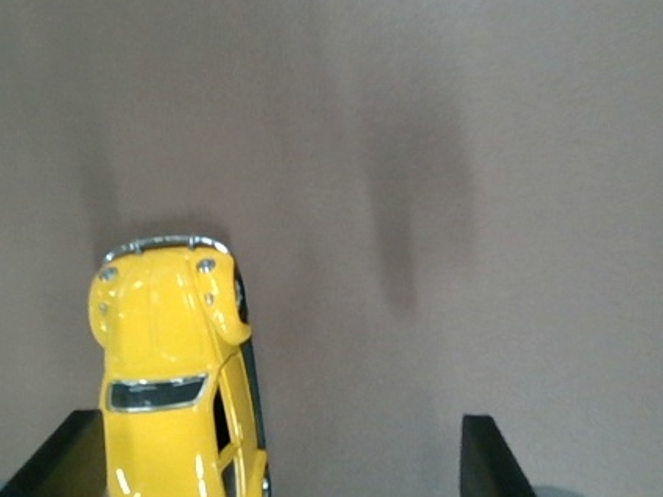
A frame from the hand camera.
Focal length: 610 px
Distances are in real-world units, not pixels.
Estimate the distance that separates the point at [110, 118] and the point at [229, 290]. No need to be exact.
The real-world distance between the point at [110, 118] and the point at [229, 290] is approximately 7cm.
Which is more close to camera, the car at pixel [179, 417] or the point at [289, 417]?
Of the two, the car at pixel [179, 417] and the point at [289, 417], the one nearest the camera is the car at pixel [179, 417].
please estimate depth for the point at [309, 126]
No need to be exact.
Looking through the camera, the point at [309, 126] is about 18cm away.
